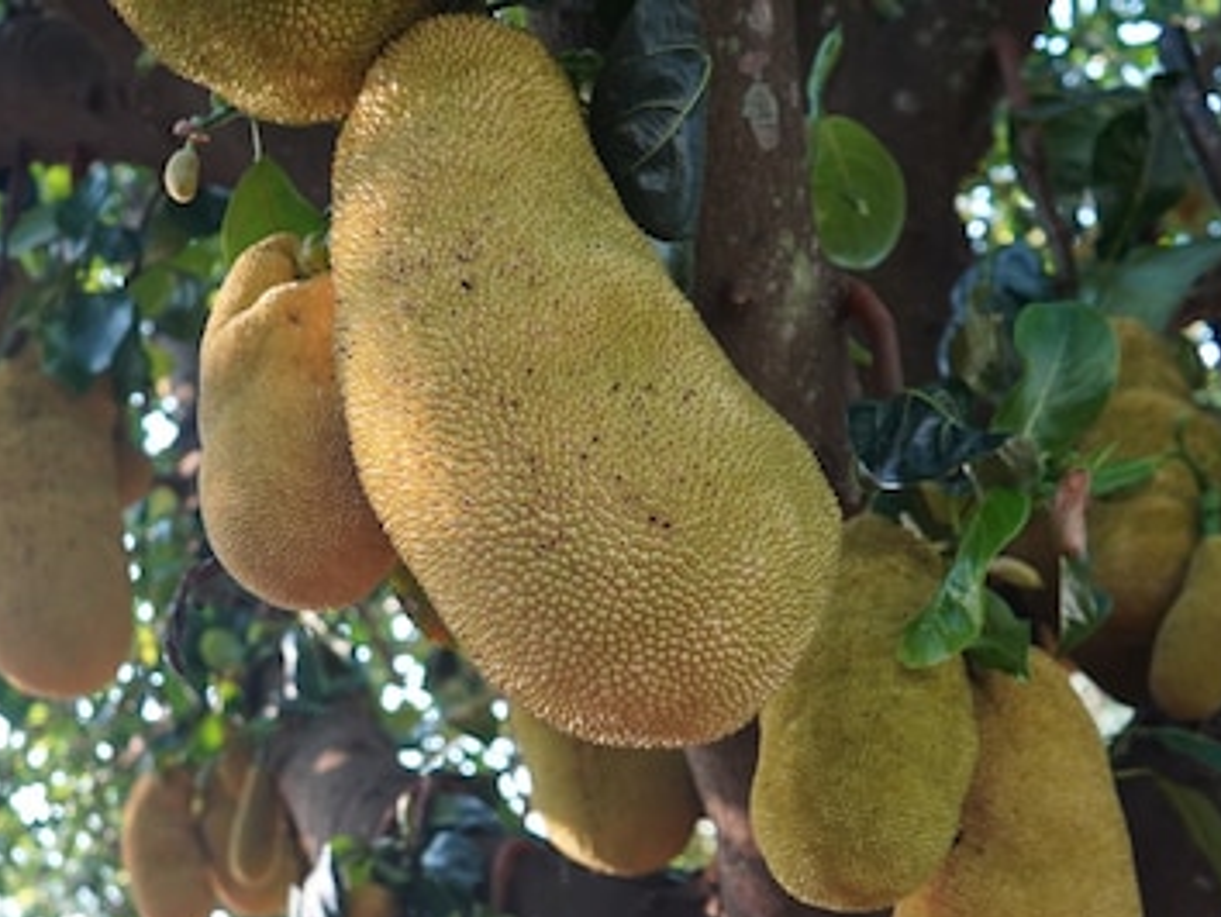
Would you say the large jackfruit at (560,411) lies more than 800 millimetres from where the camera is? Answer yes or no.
Yes
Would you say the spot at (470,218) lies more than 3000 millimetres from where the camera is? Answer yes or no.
No
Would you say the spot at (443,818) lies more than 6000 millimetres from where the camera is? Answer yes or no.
No
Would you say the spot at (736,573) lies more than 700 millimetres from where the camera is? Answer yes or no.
Yes
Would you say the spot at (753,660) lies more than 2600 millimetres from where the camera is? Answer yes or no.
No
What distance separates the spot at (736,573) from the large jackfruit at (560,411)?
About 123 millimetres
